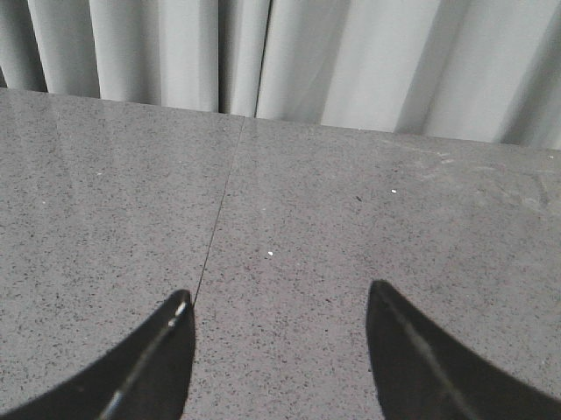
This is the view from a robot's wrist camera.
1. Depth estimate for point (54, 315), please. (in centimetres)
It's 36.8 cm away.
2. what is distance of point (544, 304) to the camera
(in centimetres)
About 43.5 cm from the camera.
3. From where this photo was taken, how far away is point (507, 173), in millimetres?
632 mm, roughly.
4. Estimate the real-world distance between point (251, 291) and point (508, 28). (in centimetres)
About 53.1 cm apart.
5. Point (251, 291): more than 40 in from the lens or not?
no
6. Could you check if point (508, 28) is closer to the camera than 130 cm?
yes
